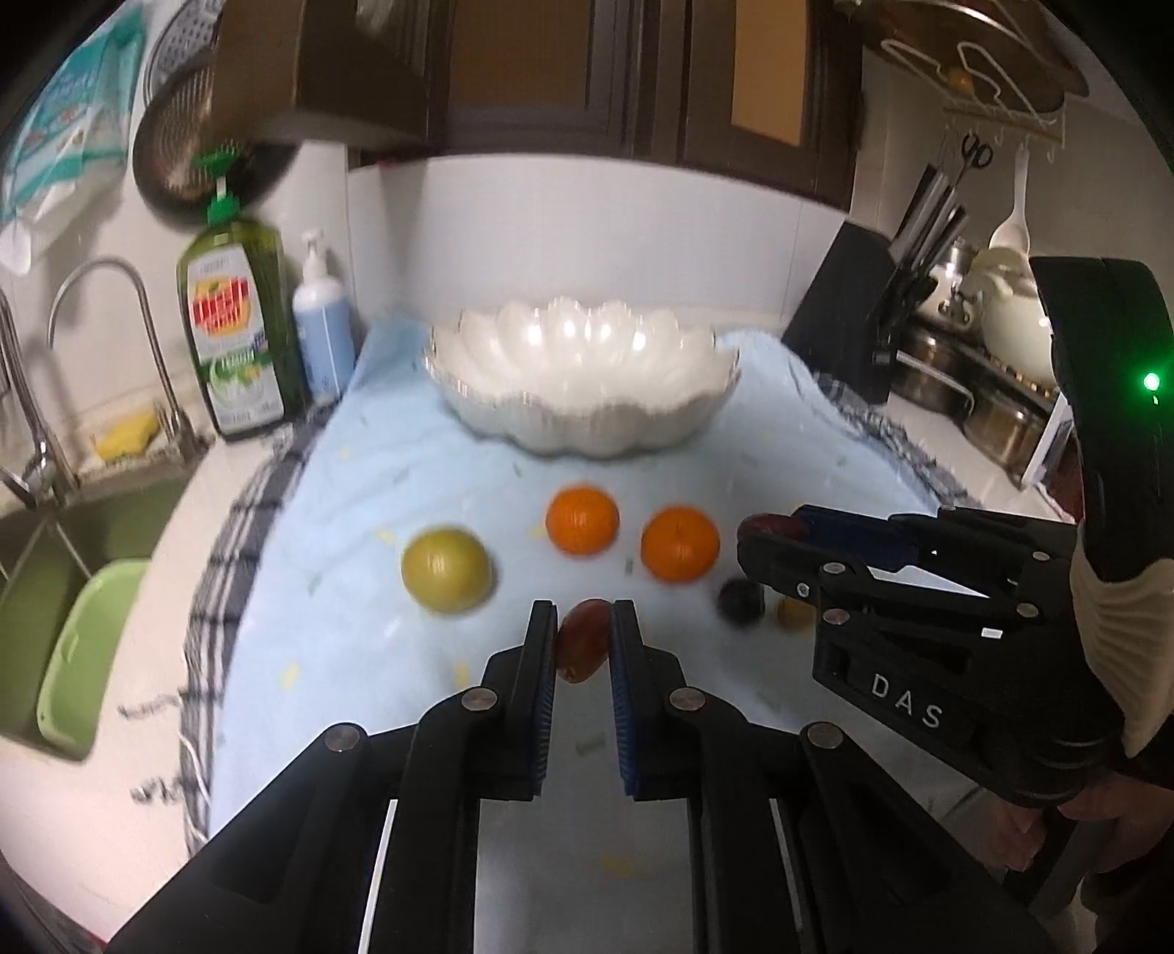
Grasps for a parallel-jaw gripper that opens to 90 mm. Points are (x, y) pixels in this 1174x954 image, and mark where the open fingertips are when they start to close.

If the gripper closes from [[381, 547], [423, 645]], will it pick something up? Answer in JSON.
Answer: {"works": false, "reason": "slips"}

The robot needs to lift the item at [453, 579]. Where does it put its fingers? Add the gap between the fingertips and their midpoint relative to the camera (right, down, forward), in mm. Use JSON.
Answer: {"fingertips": [[401, 617], [506, 571]], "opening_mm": 64, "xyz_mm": [-67, 51, 230]}

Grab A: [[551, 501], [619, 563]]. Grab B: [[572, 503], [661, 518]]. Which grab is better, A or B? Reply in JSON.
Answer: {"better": "A", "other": "slips"}

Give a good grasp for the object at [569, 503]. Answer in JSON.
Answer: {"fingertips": [[539, 508], [619, 563]]}

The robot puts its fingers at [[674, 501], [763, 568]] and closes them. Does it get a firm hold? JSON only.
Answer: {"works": false, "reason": "misses"}

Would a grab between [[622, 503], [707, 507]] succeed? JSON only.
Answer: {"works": false, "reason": "misses"}

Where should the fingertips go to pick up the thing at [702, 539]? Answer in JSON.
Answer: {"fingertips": [[624, 542], [731, 572]]}

